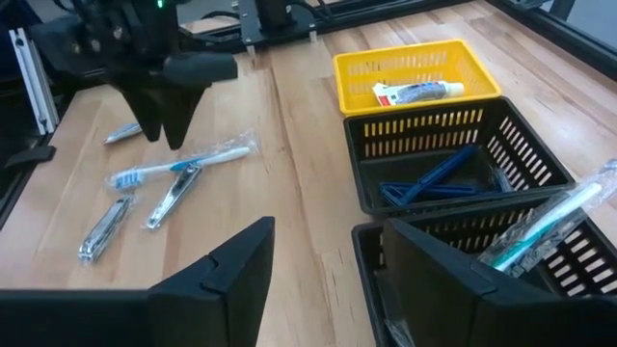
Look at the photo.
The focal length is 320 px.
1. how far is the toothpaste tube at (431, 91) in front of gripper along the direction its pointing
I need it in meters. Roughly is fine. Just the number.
0.26
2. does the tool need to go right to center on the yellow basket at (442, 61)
yep
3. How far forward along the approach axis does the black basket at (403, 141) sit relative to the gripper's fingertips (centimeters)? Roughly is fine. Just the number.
22
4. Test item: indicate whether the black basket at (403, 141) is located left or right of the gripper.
right
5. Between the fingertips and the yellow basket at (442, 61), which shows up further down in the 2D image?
the fingertips
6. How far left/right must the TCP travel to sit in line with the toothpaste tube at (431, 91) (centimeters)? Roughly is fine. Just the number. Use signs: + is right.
13
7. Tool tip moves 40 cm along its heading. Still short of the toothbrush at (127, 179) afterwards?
nope
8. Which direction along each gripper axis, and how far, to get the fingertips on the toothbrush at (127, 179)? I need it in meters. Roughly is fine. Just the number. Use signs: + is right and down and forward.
[-0.21, 0.07, 0.23]
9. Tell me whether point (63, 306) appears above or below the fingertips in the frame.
below
